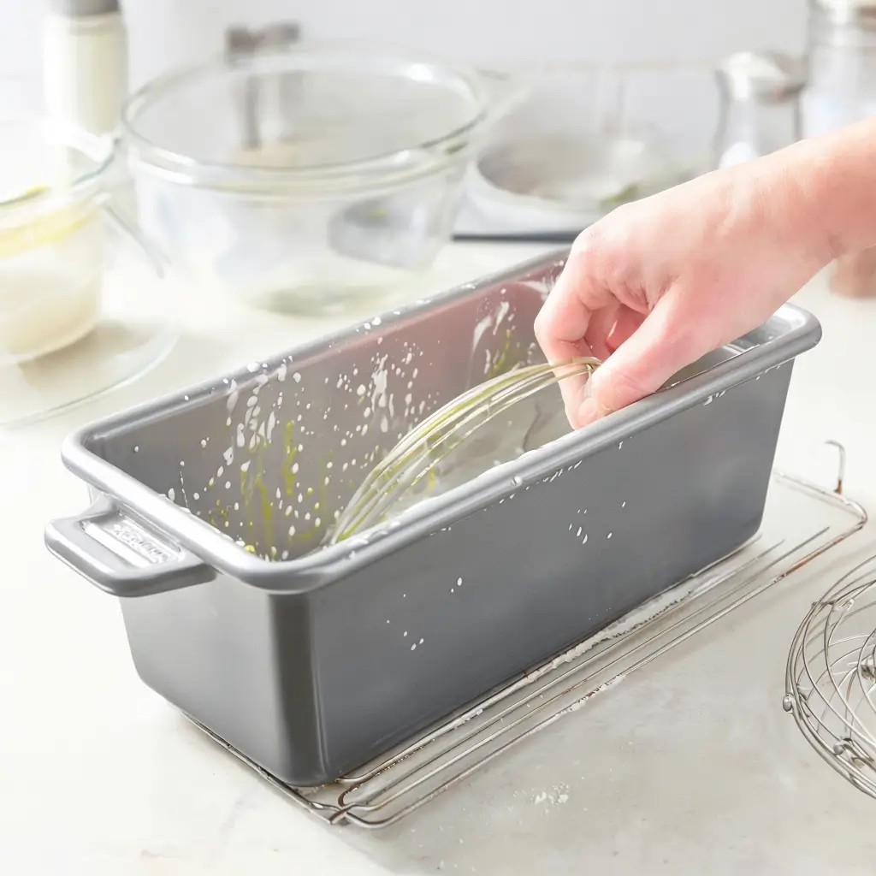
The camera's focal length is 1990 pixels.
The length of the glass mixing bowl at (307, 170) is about 19 centimetres.
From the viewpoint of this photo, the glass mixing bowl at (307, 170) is 94 centimetres away.
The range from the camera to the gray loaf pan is 68 centimetres.
